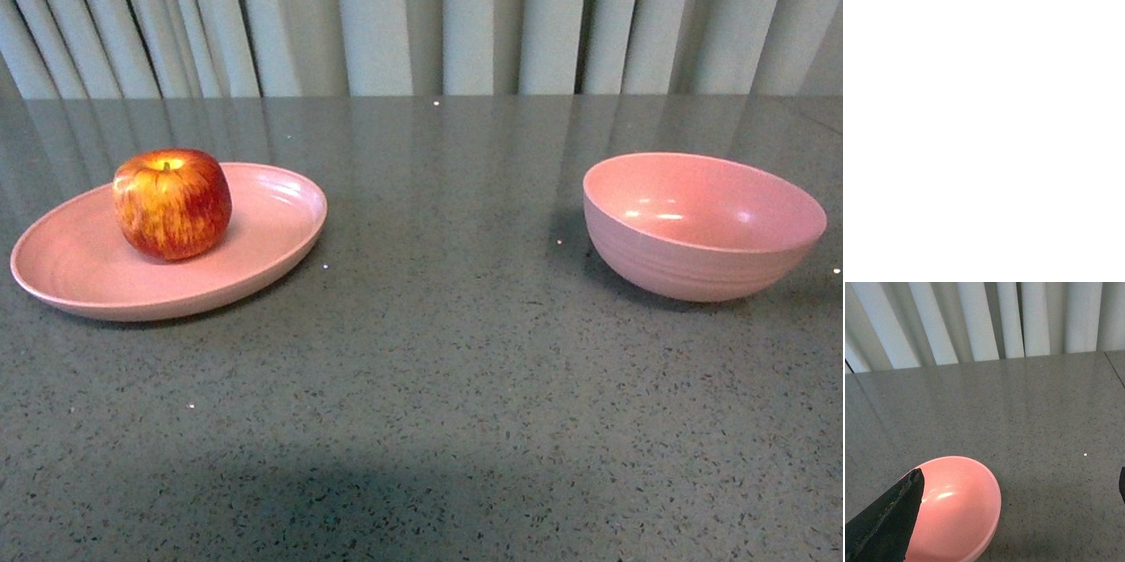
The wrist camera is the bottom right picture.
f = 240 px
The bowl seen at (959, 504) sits 23.9 cm from the gripper's fingertips.
